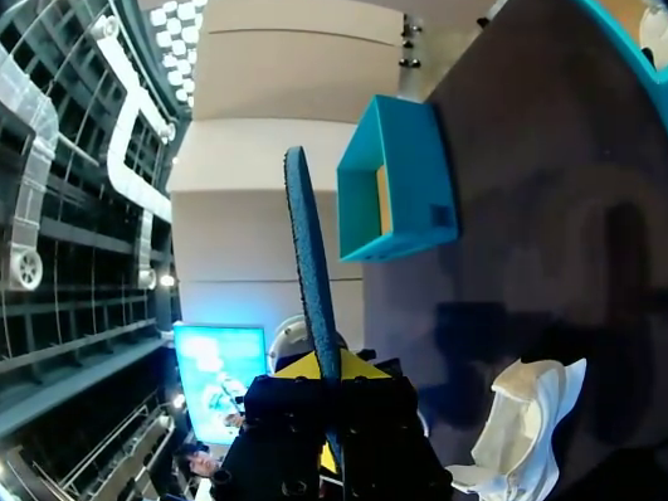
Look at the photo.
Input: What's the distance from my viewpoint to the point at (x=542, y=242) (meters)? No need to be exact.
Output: 0.27 m.
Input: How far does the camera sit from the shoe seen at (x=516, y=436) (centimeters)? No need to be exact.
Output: 22 cm.
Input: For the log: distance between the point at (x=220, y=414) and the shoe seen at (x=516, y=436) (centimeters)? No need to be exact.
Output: 195 cm.
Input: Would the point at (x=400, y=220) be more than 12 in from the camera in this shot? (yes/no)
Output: Yes.
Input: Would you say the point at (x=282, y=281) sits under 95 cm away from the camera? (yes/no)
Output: No.
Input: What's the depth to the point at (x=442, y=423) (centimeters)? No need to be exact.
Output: 45 cm.
